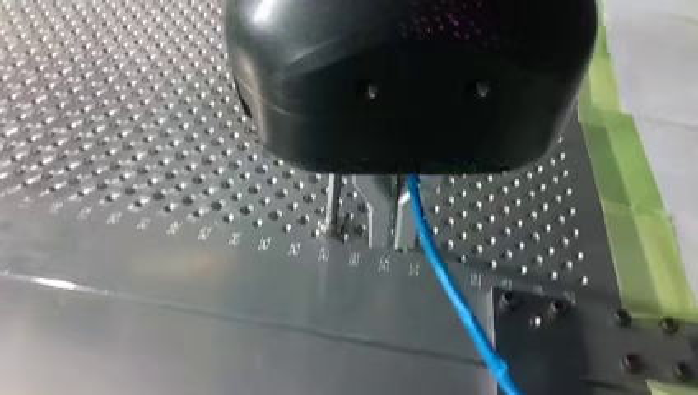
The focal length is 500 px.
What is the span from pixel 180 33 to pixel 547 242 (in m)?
0.375

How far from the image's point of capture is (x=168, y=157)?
370 mm

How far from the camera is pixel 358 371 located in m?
0.277

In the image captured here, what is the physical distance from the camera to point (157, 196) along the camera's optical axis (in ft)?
1.141

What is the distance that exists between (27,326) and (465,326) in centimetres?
24.8

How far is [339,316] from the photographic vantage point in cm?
29.8

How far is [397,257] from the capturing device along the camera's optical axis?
0.329 meters

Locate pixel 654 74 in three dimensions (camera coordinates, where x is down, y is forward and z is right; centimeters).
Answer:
(-14.0, 50.7, 30.3)

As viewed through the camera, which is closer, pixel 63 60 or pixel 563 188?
pixel 563 188

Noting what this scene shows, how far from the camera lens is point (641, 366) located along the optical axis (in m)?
0.294

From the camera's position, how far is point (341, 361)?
0.280m

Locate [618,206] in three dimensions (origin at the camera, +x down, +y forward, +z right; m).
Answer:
(-0.005, 0.378, 0.198)

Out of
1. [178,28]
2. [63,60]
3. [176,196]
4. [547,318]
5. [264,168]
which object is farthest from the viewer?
[178,28]

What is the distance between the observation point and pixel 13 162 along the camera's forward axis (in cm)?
35.3

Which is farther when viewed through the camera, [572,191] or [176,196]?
[572,191]

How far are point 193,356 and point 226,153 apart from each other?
162 millimetres

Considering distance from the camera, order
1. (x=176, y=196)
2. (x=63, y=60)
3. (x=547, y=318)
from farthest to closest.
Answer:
(x=63, y=60) → (x=176, y=196) → (x=547, y=318)

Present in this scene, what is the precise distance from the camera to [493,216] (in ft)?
1.181

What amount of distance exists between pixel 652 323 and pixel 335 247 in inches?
8.08

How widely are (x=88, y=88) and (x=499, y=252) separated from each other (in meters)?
0.352

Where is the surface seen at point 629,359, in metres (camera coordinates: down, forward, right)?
(0.086, 0.293, 0.161)

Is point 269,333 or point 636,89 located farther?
point 636,89

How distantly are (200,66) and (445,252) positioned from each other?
0.274m
